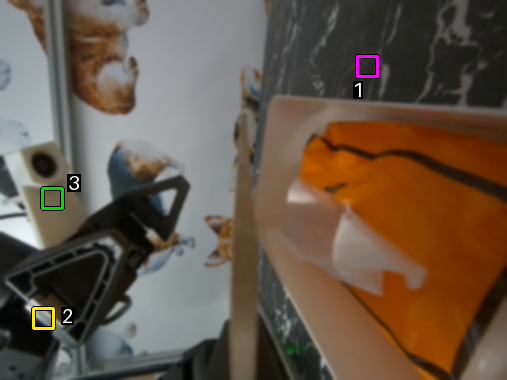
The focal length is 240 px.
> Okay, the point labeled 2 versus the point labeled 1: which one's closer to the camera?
Should be the point labeled 2.
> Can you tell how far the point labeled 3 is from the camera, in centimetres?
Close to 19.9 cm.
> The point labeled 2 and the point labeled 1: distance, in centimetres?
Best guess: 33.7 cm.
